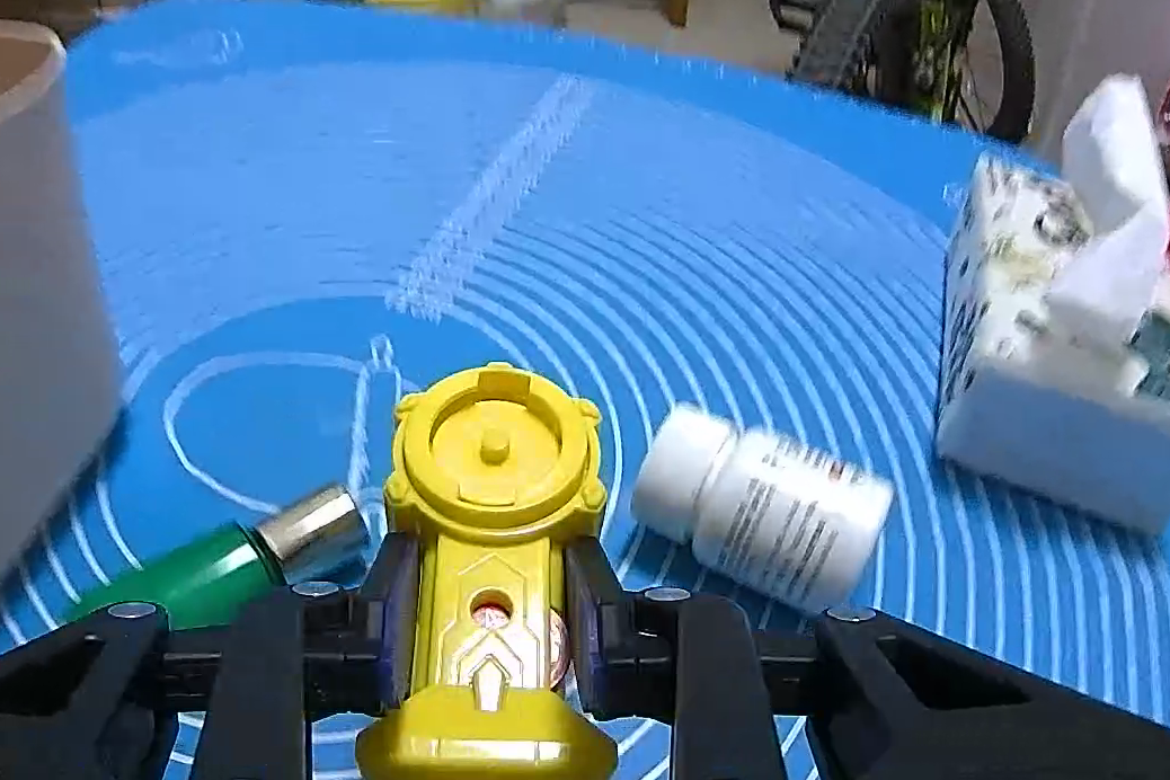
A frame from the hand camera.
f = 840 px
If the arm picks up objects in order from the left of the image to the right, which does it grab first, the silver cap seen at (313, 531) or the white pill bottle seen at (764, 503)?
the silver cap

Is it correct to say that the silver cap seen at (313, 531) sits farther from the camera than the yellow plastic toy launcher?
yes

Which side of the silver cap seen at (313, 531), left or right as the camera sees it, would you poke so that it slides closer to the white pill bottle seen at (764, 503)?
left

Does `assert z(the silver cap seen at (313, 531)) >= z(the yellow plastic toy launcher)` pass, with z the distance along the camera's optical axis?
yes

